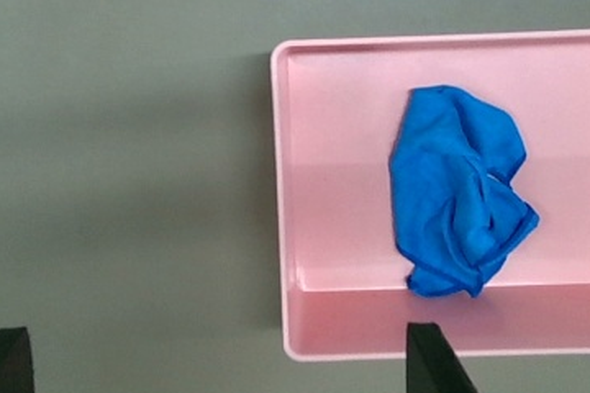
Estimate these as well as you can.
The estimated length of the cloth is 17.3 cm.
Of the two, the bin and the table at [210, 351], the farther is the table.
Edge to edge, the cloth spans 9.6 cm.
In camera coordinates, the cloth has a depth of 51.1 cm.
